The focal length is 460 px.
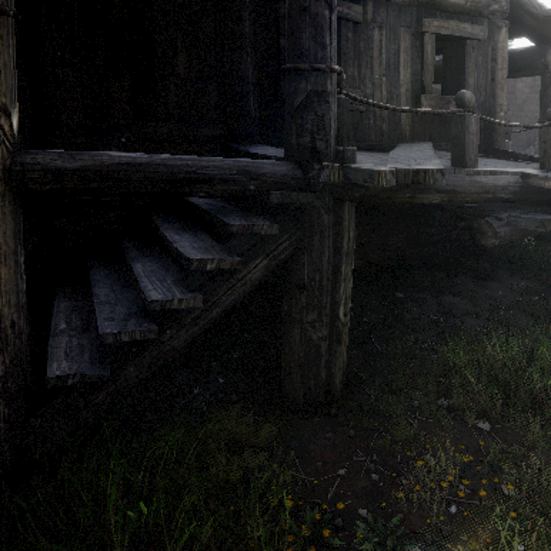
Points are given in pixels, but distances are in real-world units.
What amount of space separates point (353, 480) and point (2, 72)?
11.3ft

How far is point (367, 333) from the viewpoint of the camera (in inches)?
216

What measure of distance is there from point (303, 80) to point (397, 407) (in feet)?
9.65

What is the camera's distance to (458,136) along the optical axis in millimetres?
4408

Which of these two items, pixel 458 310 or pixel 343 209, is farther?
pixel 458 310

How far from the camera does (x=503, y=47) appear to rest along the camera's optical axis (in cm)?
698

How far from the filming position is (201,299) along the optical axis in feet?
11.2

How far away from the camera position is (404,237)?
7234 millimetres

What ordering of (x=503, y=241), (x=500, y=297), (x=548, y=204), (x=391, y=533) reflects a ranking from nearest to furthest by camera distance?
(x=391, y=533) < (x=503, y=241) < (x=548, y=204) < (x=500, y=297)

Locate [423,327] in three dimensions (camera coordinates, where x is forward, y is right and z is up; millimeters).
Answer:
(5656, 1863, -633)

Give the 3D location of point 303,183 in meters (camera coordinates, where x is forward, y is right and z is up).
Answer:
(3.62, 0.23, 0.75)

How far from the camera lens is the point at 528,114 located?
29.7 metres

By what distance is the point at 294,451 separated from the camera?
371 centimetres

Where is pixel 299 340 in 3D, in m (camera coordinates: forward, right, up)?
(3.98, 0.22, -0.53)

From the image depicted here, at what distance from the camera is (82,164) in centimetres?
299

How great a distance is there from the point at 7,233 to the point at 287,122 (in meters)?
2.11

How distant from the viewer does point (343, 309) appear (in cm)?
407

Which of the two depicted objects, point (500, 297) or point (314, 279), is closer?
point (314, 279)

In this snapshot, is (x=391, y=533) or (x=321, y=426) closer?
(x=391, y=533)

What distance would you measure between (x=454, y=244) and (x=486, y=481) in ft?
17.4

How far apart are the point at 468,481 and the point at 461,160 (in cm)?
292

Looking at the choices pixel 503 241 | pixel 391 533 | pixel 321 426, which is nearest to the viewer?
pixel 391 533

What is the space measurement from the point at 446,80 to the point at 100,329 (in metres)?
6.77
